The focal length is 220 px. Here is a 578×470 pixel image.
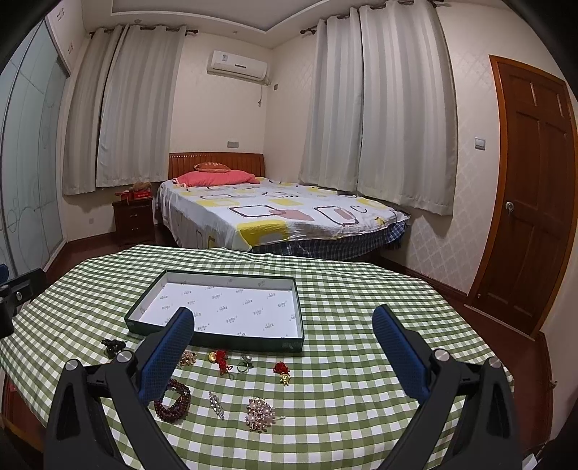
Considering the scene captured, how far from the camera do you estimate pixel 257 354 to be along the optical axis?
0.335 m

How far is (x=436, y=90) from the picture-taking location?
3.337 feet

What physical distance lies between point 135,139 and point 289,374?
266.4 cm

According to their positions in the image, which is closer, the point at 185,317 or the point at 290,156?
the point at 185,317

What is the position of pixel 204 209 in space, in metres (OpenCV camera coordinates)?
(-0.381, -0.188, 1.035)

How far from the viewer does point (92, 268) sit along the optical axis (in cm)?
52.4

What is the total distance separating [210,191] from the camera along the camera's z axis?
1714mm

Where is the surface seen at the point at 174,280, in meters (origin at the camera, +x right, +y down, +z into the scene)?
(-0.272, 0.082, 0.514)

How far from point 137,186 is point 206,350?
2.295m

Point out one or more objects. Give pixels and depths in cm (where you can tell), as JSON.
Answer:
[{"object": "pink brooch", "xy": [259, 414], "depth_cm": 22.1}, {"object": "ring", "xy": [243, 365]}, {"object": "red charm", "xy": [281, 370], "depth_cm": 29.8}, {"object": "wooden door", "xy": [531, 231]}]

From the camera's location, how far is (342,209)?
4.430 ft

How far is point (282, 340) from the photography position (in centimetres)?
33.0

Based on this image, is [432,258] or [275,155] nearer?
[432,258]

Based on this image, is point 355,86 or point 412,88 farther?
point 355,86

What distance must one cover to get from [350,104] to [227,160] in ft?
5.685

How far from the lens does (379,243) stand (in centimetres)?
141.4

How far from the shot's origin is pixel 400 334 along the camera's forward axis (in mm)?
83

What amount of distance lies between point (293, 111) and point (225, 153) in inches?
41.02
